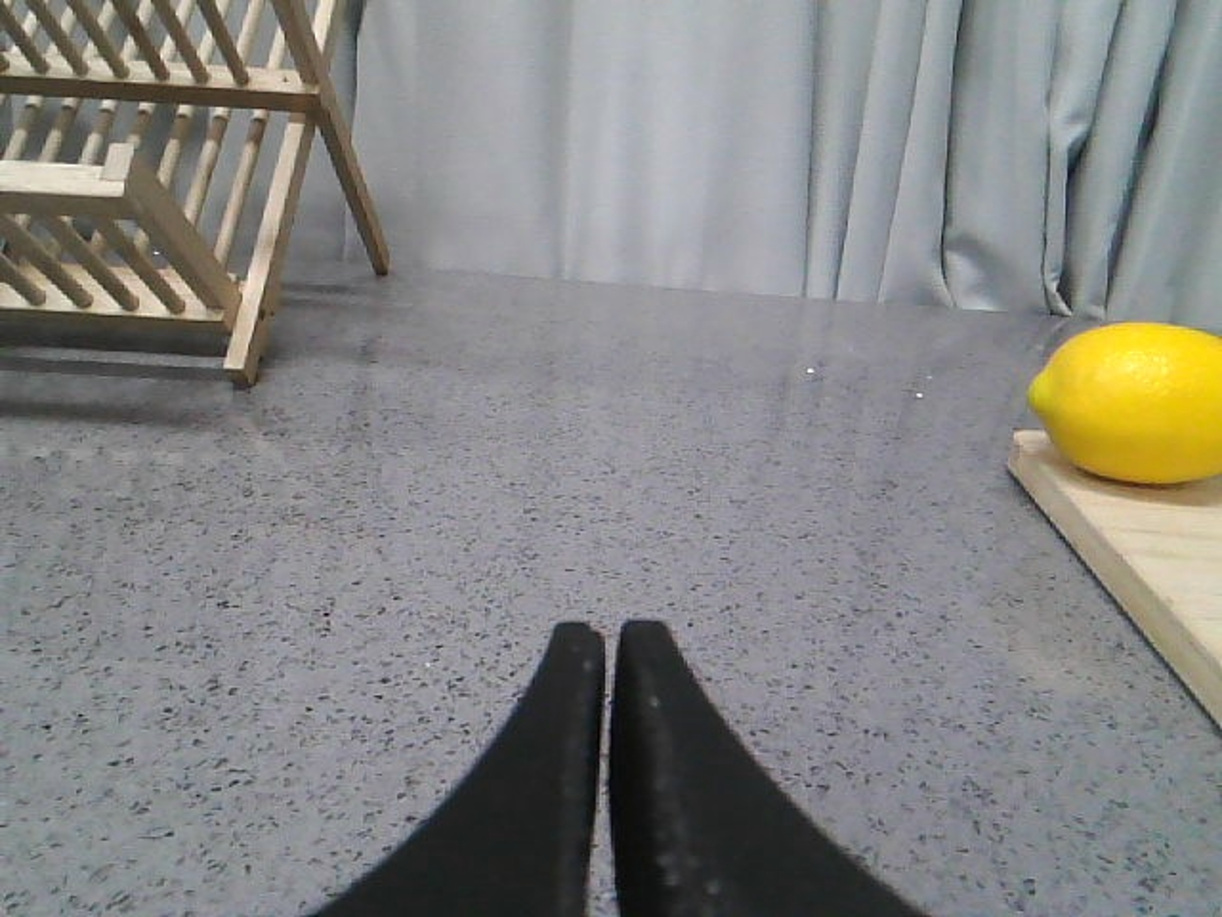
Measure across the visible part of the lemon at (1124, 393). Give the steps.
Physical size ≈ 6.2 cm
Opposite edges: (1124, 323), (1124, 480)
Apparent size = 480 - 323 = 157 px
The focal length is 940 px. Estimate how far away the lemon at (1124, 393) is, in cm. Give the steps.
Distance = focal length * physical size / apparent size = 940 * 6.2 / 157 = 37.1 cm
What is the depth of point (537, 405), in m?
0.480
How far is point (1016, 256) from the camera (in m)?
0.733
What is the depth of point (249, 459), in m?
0.396
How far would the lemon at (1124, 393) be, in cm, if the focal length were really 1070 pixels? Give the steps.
Distance = focal length * physical size / apparent size = 1070 * 6.2 / 157 = 42.3 cm
